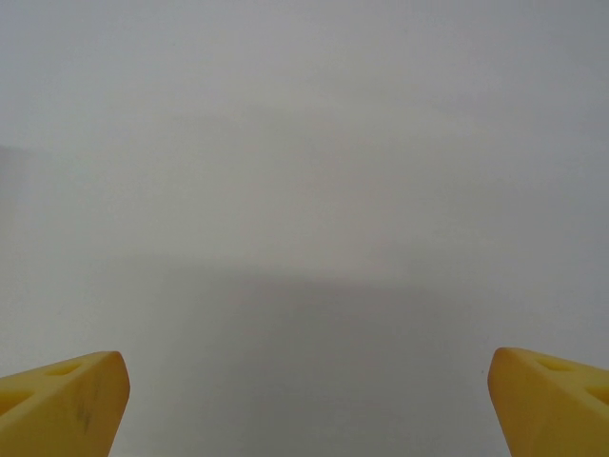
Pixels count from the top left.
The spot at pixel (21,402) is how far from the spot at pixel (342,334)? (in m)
It comes to 0.117 m.
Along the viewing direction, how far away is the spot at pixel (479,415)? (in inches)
The camera is 6.0 in from the spot at pixel (479,415).
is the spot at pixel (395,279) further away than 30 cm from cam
No.
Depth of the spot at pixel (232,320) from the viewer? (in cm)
It's about 16.2 cm away.
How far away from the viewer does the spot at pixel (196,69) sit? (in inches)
Approximately 9.3 in.
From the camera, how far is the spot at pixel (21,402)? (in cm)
Approximately 7.1 cm.
